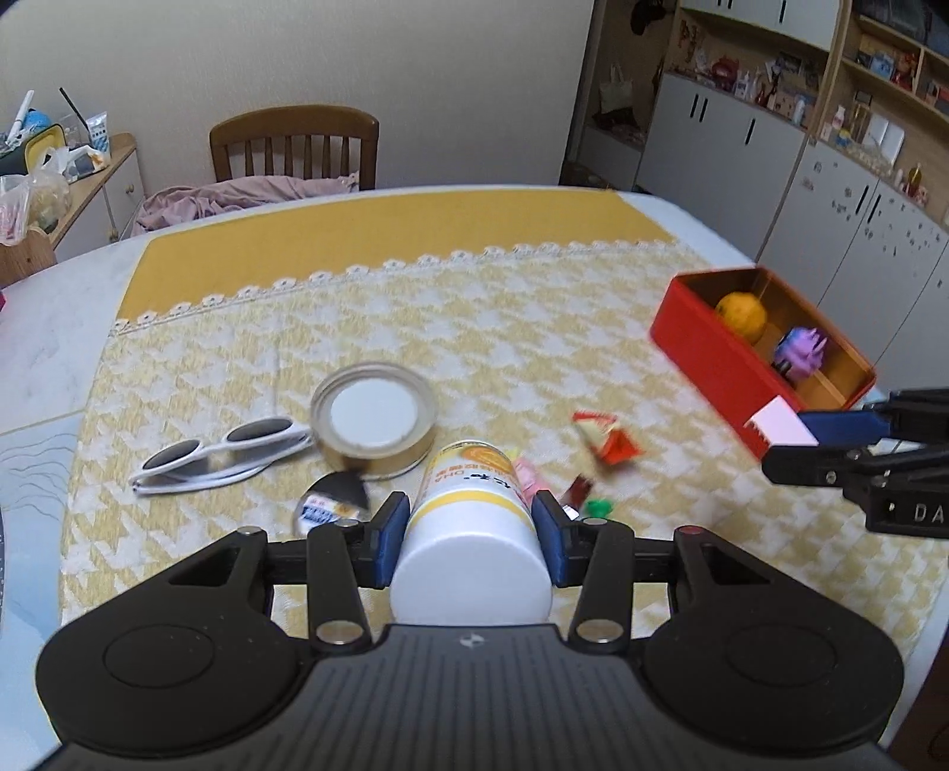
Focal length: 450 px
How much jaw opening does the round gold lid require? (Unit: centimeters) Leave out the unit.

7.5

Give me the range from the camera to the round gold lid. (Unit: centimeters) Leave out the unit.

26.5

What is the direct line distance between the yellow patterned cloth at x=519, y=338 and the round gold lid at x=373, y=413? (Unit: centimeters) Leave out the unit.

14.8

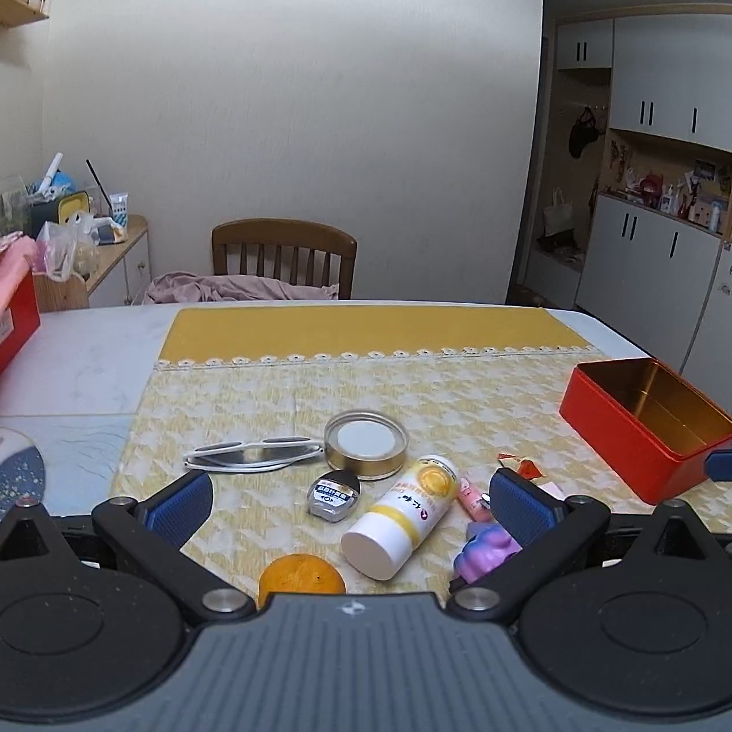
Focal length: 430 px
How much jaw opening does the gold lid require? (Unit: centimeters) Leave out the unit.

7.6

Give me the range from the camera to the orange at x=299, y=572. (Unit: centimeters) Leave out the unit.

23.0

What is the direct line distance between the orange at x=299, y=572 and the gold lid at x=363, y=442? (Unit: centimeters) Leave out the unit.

17.2

